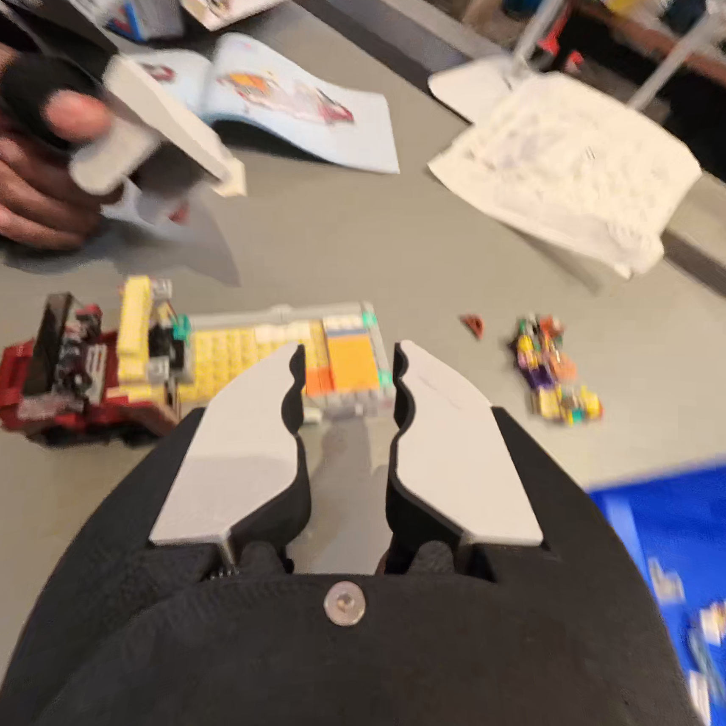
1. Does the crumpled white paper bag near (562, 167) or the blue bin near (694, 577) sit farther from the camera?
crumpled white paper bag
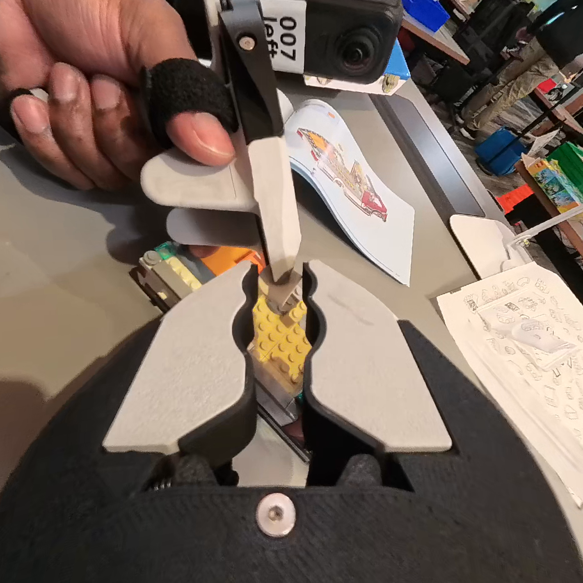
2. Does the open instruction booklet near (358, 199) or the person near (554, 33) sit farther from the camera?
person
